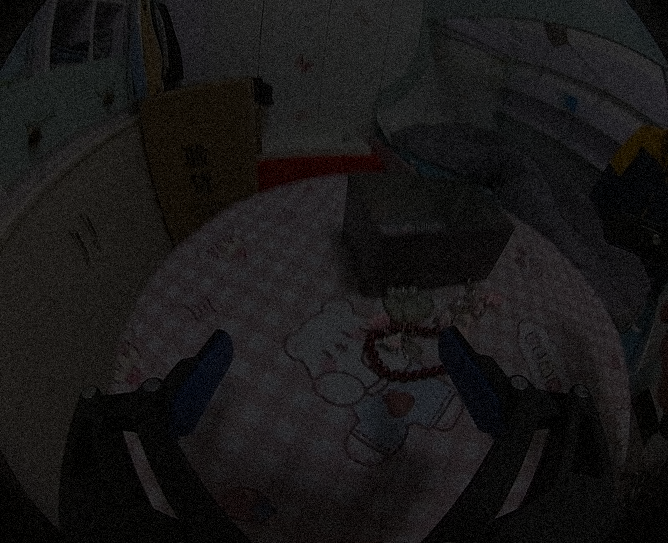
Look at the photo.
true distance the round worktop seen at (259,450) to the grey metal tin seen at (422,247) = 175 millimetres
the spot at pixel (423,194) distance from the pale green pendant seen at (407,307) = 129 millimetres
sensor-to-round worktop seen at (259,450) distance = 115 millimetres
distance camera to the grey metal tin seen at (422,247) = 181 millimetres
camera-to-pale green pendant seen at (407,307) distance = 198 millimetres
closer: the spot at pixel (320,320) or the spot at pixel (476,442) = The spot at pixel (476,442)
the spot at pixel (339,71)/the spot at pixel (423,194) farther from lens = The spot at pixel (339,71)
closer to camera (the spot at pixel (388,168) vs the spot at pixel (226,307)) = The spot at pixel (226,307)
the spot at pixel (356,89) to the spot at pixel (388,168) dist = 573 millimetres
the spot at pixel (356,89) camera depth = 1399 millimetres
